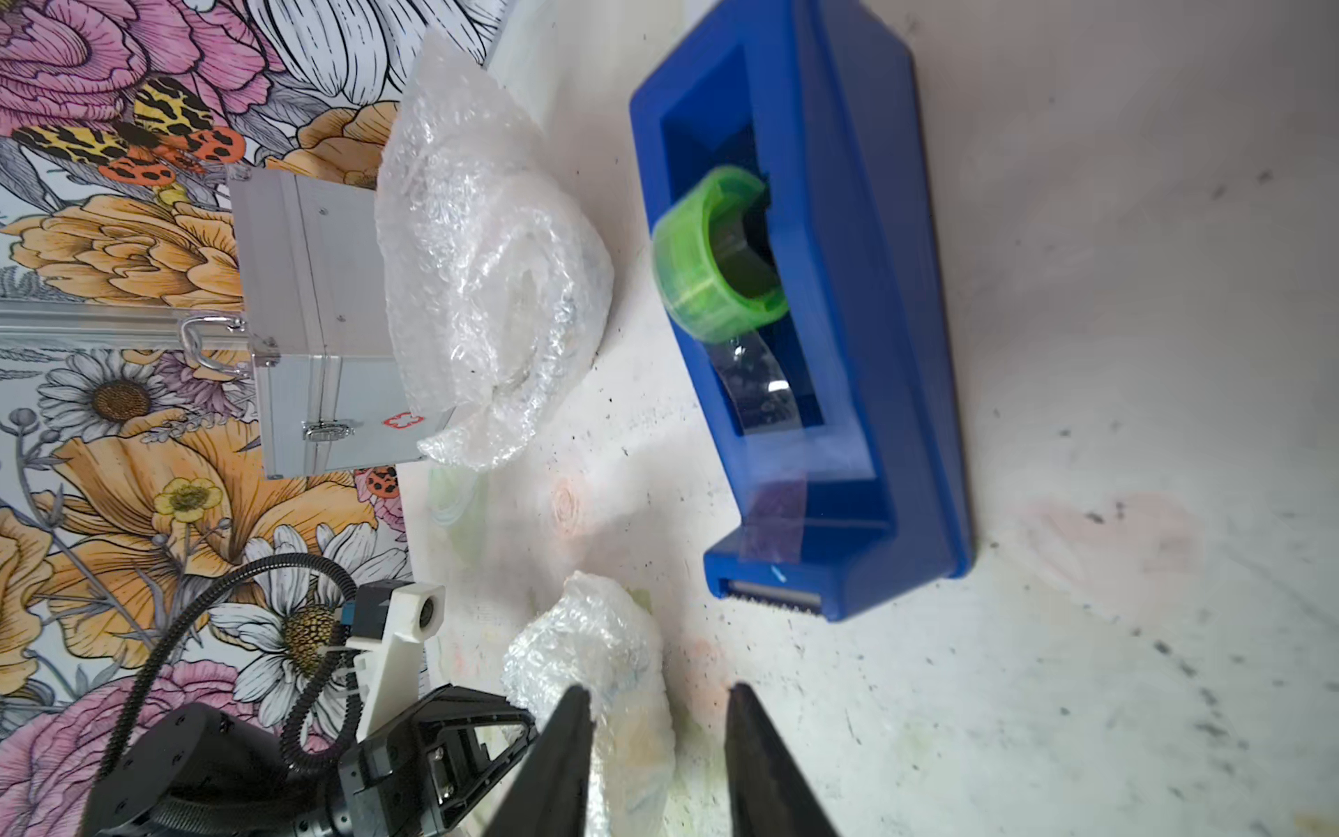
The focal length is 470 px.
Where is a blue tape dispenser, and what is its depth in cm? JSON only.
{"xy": [853, 360], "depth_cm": 11.1}
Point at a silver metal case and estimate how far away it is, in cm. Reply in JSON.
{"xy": [312, 325], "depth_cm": 35.3}
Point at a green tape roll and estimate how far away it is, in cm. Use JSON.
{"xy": [716, 253], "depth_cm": 11.5}
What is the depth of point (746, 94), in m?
0.13
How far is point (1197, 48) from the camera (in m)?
0.10
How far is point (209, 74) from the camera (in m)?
0.37
